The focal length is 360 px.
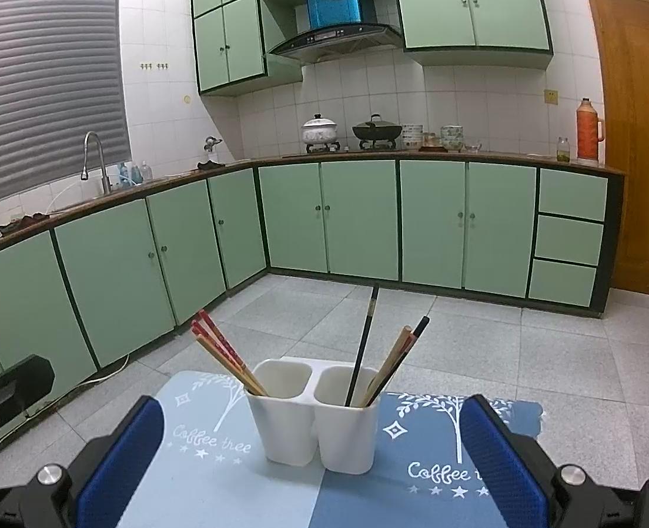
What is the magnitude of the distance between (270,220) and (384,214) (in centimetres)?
79.1

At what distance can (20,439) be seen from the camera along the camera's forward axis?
972 mm

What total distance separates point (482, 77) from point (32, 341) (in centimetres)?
272.5

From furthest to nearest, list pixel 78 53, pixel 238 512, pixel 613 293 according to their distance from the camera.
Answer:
pixel 613 293 → pixel 78 53 → pixel 238 512

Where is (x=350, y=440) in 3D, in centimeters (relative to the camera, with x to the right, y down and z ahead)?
(3.0, 19.0, 35.9)

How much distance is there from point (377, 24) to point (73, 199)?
1.92 metres

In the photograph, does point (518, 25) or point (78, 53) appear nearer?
point (518, 25)

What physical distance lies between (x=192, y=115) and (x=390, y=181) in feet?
5.10

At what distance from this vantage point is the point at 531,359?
131.1cm

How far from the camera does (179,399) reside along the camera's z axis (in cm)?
53.2

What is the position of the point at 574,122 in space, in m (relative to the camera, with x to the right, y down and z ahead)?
(1.512, -0.898, 1.682)

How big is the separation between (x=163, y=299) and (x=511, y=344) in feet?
5.48

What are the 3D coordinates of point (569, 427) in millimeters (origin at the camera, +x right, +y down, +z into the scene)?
(850, 530, 928)

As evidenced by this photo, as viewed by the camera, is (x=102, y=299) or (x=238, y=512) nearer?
(x=238, y=512)

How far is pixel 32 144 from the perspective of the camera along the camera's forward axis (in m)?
1.38

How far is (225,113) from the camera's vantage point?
8.743ft

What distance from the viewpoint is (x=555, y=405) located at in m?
1.04

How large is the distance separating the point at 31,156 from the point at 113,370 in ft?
4.07

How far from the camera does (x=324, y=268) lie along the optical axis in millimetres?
2278

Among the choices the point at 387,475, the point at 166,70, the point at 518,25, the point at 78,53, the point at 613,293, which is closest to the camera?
the point at 387,475

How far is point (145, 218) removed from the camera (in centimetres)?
153.8

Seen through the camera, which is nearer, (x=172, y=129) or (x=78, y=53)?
(x=78, y=53)

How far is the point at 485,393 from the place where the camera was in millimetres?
1174
